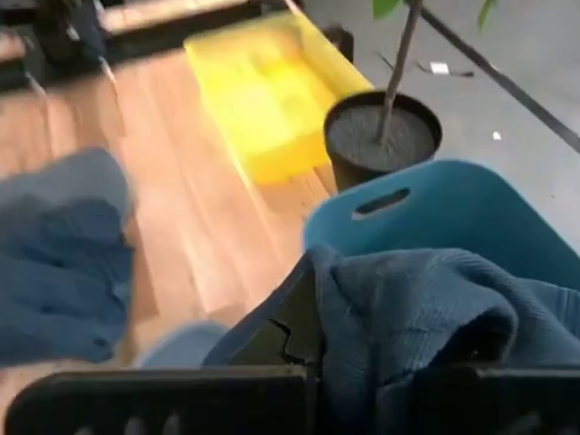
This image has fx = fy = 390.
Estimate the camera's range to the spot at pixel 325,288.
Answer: 9.1 centimetres.
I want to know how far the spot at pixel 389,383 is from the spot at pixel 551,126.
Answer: 209.4 centimetres.
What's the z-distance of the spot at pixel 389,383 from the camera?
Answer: 5.8 centimetres.
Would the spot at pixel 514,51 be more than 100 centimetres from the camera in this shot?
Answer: Yes.
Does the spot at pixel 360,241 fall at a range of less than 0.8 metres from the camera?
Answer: Yes.
